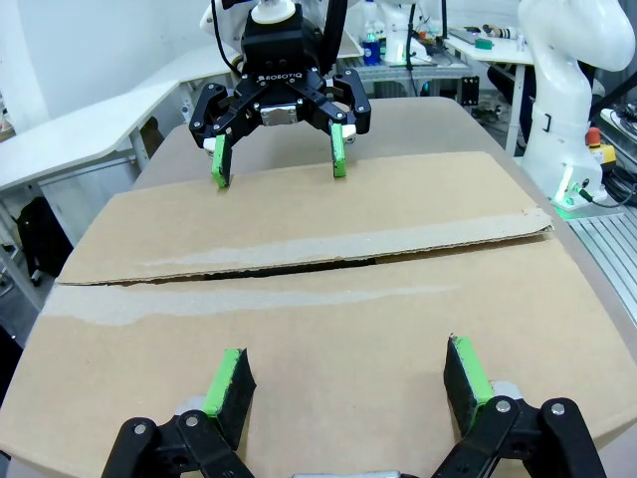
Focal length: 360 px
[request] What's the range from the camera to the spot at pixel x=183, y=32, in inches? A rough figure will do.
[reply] 94 in.
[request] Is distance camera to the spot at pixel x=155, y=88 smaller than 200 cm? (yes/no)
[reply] Yes.
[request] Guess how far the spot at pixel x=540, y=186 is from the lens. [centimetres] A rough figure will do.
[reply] 59 cm.
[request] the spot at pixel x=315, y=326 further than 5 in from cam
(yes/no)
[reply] Yes.
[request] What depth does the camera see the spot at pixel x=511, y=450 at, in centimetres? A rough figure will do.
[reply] 8 cm.
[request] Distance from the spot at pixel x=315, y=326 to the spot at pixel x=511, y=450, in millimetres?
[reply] 106 mm.
